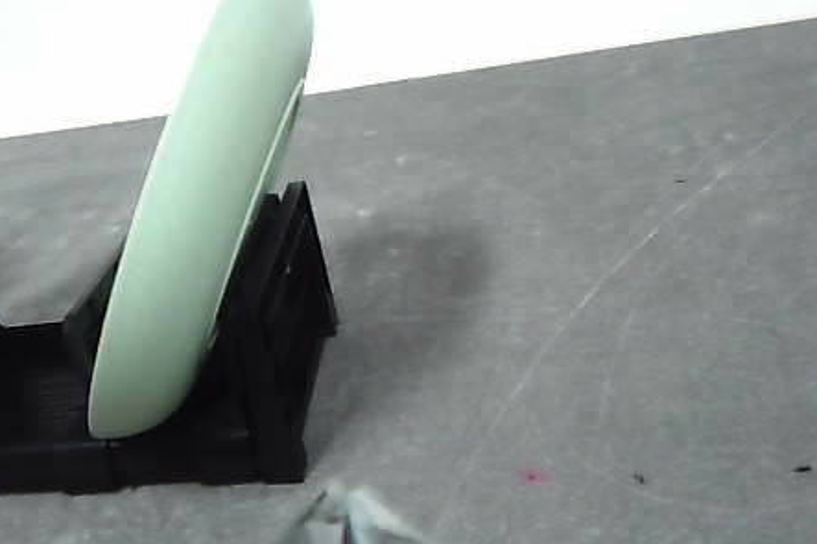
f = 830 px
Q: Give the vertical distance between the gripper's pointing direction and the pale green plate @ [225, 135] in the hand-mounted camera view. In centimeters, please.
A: up by 4.3 cm
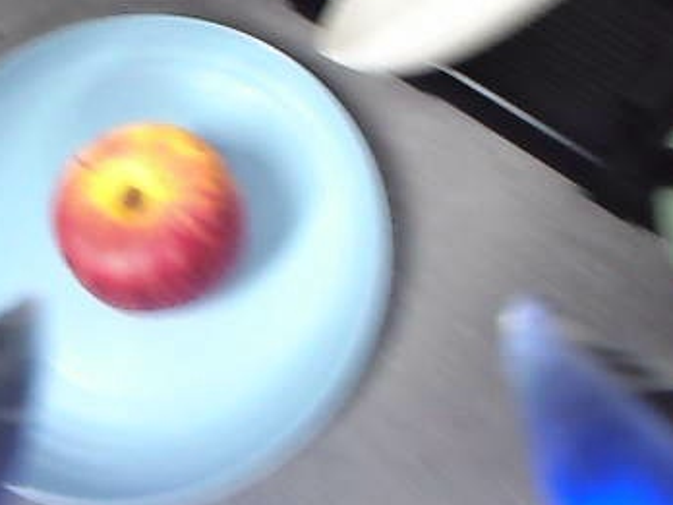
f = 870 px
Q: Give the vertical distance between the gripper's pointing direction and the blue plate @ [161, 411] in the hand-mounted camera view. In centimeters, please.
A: down by 14.8 cm
